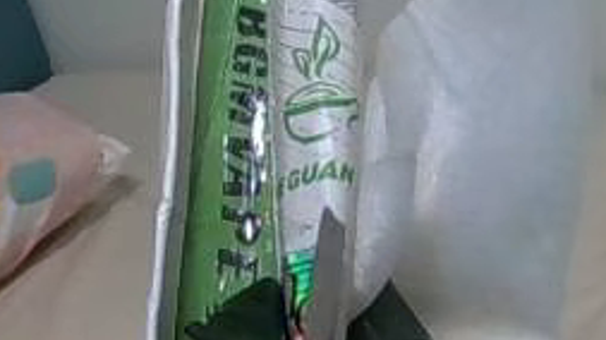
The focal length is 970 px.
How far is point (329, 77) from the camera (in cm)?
10.2
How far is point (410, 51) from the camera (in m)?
0.108
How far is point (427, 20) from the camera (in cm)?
10.9
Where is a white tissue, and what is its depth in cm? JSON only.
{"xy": [482, 77], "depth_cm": 10.2}
